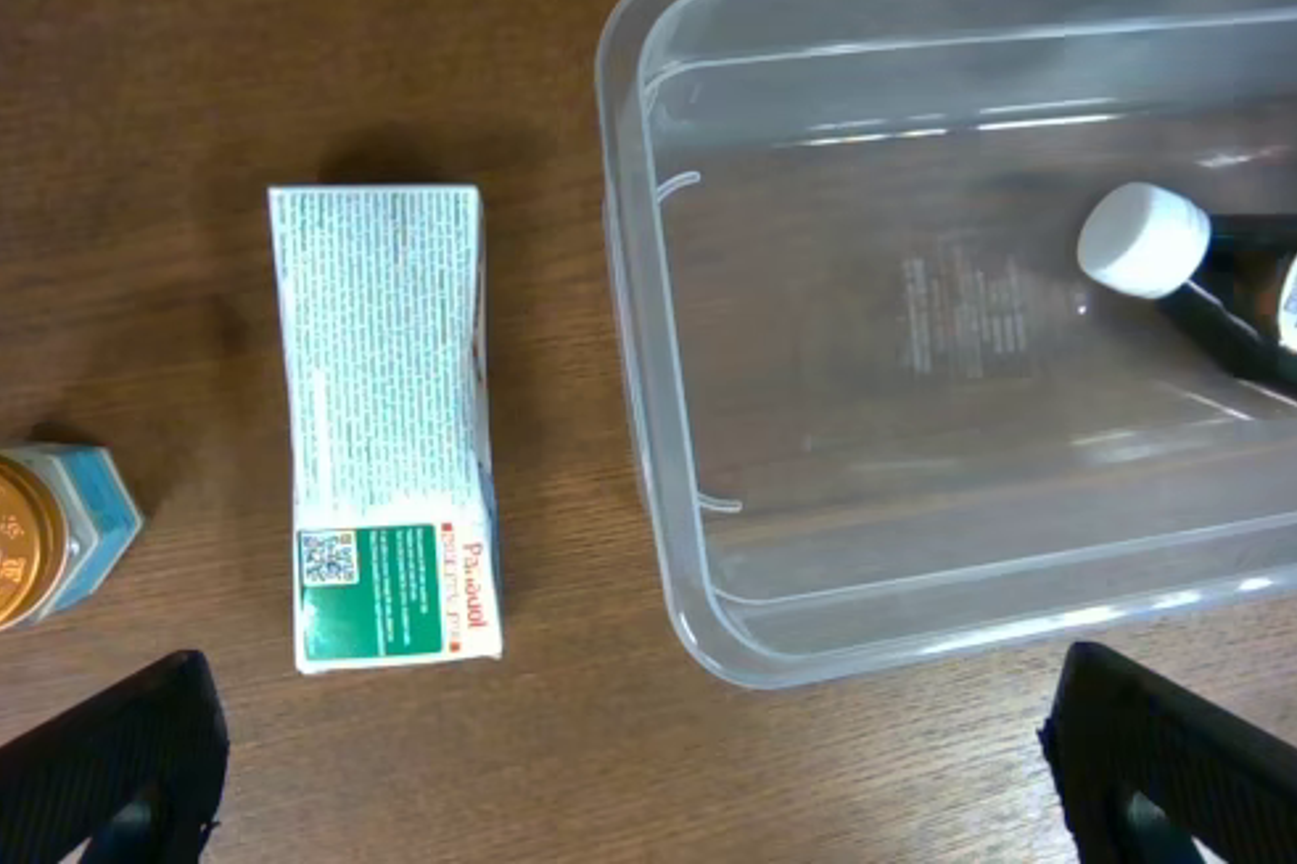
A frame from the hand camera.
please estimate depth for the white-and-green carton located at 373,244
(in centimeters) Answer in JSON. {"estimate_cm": 21}
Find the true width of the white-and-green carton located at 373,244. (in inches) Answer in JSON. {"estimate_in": 2}
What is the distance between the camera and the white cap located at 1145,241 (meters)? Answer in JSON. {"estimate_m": 0.24}
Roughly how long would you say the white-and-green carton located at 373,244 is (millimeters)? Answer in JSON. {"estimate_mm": 117}
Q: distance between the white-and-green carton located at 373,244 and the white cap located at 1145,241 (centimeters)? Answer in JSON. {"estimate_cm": 21}
